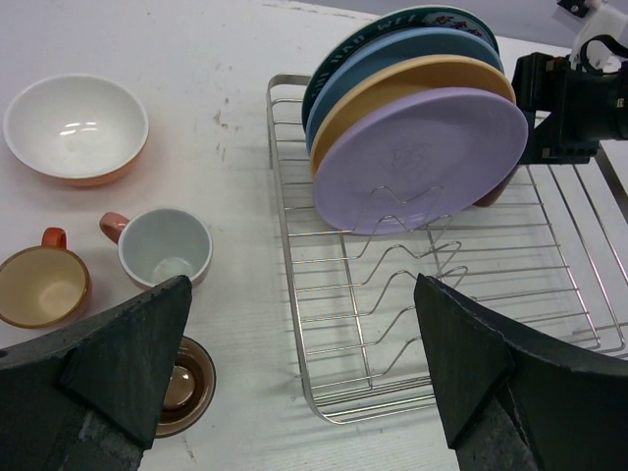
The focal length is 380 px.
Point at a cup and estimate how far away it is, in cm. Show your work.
Location: (44, 279)
Edges: (45, 230), (45, 326)
Span in pixels = 326 - 230 = 96 px
Physical span ≈ 7.8 cm
Depth = focal length · physical span / span in pixels = 380 · 7.8 / 96 = 30.9 cm
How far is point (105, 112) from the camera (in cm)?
38.5
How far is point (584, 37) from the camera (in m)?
0.340
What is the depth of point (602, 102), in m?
0.323
